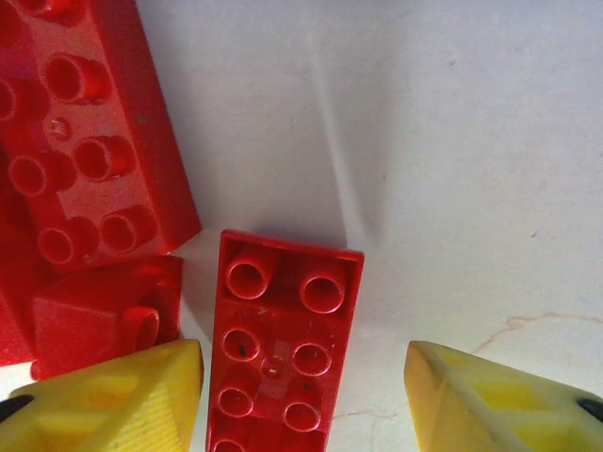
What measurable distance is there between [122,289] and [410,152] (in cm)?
7.4

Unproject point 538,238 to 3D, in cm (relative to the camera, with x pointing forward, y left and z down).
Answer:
(9.0, -5.9, 0.3)

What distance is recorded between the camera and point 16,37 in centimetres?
7.2

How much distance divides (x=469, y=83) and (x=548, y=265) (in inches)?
1.93

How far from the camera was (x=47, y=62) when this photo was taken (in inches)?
2.81

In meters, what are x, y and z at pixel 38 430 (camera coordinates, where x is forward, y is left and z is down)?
(0.058, 0.041, 0.032)

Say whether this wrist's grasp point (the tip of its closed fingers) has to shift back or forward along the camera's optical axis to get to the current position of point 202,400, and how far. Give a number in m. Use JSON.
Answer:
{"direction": "forward", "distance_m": 0.024}

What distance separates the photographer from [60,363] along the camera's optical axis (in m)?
0.081

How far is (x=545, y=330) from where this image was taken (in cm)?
9.6

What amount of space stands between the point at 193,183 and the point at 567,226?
94 mm

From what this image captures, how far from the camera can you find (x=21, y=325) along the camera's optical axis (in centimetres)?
7.9

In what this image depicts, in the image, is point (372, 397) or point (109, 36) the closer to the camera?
point (109, 36)

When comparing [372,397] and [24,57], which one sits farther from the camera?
[372,397]

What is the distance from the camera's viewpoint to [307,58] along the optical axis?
8.6cm

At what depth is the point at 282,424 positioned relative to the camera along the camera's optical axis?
0.095 m

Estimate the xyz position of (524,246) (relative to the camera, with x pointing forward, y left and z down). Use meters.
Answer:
(0.091, -0.056, 0.005)

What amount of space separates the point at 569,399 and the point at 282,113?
0.081 metres

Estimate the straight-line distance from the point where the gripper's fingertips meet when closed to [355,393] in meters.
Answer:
0.027

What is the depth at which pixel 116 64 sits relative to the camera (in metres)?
0.076

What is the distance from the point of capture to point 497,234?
91 mm

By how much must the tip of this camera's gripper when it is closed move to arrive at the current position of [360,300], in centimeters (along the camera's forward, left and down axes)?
(0.7, -1.5, -1.3)

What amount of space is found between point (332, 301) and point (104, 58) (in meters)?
0.068

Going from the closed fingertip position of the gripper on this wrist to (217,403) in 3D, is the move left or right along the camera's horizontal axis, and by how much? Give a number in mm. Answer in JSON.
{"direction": "left", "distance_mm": 21}

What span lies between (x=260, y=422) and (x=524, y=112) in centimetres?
9.9
